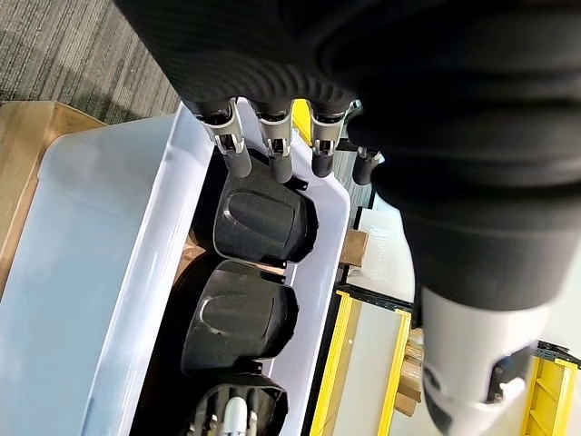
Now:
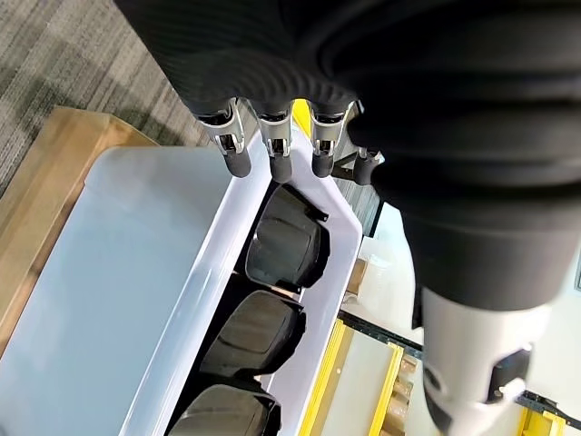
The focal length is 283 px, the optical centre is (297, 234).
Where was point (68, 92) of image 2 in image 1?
[15, 85]
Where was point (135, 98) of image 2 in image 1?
[91, 84]
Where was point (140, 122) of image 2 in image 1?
[101, 110]
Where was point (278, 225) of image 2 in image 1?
[253, 199]
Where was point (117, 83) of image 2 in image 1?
[68, 69]
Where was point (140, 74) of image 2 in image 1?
[92, 57]
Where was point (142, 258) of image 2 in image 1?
[96, 248]
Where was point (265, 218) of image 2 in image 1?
[236, 191]
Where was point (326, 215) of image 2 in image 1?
[305, 183]
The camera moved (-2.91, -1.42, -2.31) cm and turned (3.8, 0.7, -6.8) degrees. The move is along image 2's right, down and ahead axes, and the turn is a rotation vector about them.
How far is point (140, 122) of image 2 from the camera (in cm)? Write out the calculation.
Match in image 1: (101, 110)
Lens distortion: small
Corrected for the turn = (101, 110) rotated by (-3.8, -0.7, 6.8) degrees = (116, 109)
Parallax in x = 116 - 140 = -24 px
Pixels from centre = 116 - 297 = -181 px
Depth = (focal length · move right - pixels from centre · move ahead) / parallax = (283 · (-2.91) - (-181) · (-2.31)) / (-24) = (-823.53 - 418.11) / (-24) = -1241.64 / (-24) = 51.7 cm
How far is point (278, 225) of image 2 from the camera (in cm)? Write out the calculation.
Match in image 1: (253, 199)
Lens distortion: small
Corrected for the turn = (253, 199) rotated by (-3.8, -0.7, 6.8) degrees = (253, 213)
Parallax in x = 253 - 278 = -25 px
Pixels from centre = 253 - 297 = -44 px
Depth = (focal length · move right - pixels from centre · move ahead) / parallax = (283 · (-2.91) - (-44) · (-2.31)) / (-25) = (-823.53 - 101.64) / (-25) = -925.17 / (-25) = 37.0 cm
